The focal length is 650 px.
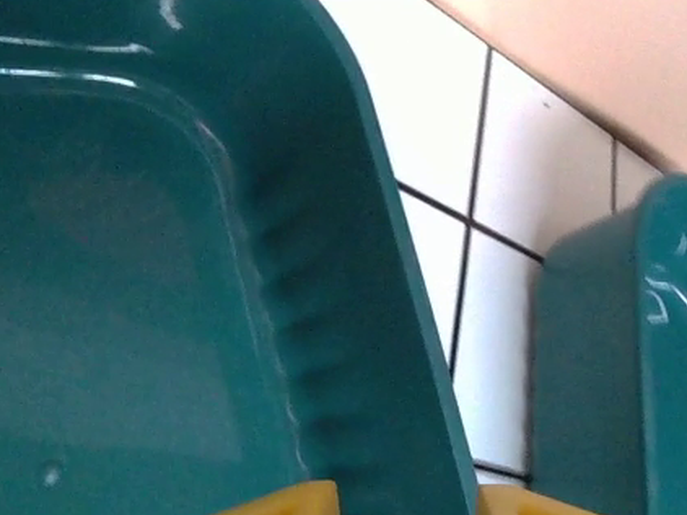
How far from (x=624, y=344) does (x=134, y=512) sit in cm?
16.9

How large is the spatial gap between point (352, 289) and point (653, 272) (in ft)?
0.650

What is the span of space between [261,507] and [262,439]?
12.3 cm

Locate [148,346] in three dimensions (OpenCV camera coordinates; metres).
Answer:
(-0.055, 0.026, 0.189)

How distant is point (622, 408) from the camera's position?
0.710 feet

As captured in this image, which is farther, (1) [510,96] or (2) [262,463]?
(1) [510,96]

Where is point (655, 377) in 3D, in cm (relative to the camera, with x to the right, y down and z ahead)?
(16.2, 6.2, 31.9)

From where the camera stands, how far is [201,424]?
0.626ft

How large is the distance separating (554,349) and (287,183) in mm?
133

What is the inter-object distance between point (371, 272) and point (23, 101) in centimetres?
10.8

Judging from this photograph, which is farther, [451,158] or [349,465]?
[451,158]

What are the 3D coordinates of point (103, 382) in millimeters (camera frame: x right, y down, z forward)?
(-65, 34, 180)

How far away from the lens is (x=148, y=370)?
7.37 inches

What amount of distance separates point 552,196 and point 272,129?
164 mm

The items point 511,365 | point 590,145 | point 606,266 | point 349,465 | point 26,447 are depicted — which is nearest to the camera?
point 26,447

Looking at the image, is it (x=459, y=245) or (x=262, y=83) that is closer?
(x=262, y=83)

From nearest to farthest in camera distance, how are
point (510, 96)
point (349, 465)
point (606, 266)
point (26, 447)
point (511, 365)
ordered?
point (26, 447) → point (349, 465) → point (606, 266) → point (511, 365) → point (510, 96)

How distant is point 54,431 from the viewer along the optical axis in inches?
6.72

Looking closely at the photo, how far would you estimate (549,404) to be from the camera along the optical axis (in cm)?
25.4

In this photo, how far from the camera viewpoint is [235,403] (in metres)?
0.198

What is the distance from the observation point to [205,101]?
209 mm

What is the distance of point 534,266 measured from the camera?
29.2cm

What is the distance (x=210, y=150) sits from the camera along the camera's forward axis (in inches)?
8.40
